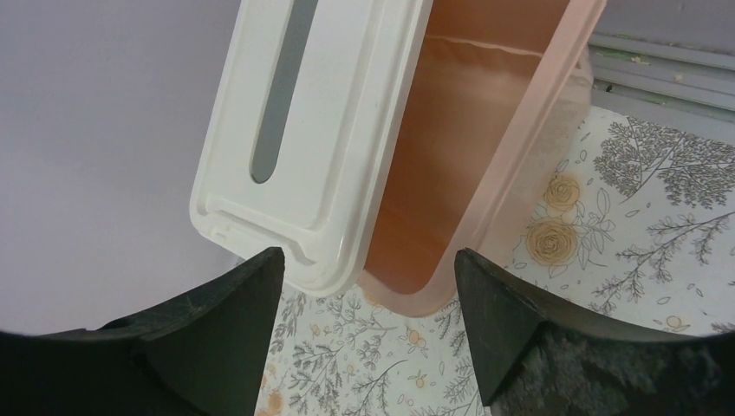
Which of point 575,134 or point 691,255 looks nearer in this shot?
point 691,255

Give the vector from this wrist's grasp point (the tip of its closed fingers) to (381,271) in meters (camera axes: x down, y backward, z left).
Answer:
(0.019, -0.083, -0.007)

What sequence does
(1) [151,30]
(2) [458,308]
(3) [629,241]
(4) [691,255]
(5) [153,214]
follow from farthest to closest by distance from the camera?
1. (5) [153,214]
2. (1) [151,30]
3. (2) [458,308]
4. (3) [629,241]
5. (4) [691,255]

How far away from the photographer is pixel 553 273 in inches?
11.72

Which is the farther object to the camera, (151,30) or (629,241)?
(151,30)

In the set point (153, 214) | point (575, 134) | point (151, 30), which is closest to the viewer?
point (575, 134)

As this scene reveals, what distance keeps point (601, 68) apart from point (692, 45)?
5.6cm

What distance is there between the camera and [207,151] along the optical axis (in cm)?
34.3

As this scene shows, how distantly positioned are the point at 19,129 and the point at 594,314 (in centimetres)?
48.7

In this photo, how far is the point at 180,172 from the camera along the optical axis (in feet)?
1.564

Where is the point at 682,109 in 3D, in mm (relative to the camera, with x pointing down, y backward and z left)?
(-73, -262, -221)

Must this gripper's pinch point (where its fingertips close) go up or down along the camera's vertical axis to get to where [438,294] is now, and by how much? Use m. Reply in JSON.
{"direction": "down", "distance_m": 0.025}

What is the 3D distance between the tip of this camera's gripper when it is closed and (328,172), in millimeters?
101

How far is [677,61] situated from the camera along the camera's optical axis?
269mm

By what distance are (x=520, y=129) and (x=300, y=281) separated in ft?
0.518

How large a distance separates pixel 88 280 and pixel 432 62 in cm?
48.6

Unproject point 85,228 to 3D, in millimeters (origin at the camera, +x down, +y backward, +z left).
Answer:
(19, -433, 334)

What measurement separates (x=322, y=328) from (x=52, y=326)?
0.336m

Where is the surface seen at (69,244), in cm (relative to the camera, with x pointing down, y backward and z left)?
(3.8, -42.9, 34.9)

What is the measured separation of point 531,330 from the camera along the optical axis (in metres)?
0.080

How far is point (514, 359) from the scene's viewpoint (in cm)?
9.0

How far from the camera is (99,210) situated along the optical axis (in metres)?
0.434

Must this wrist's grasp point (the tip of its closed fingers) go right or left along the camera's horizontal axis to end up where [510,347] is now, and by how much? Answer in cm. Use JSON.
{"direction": "right", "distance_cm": 3.5}

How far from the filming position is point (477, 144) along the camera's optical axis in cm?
35.6

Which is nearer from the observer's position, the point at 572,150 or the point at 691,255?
the point at 691,255

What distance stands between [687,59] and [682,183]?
0.091 m

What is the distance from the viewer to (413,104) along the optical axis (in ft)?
1.339
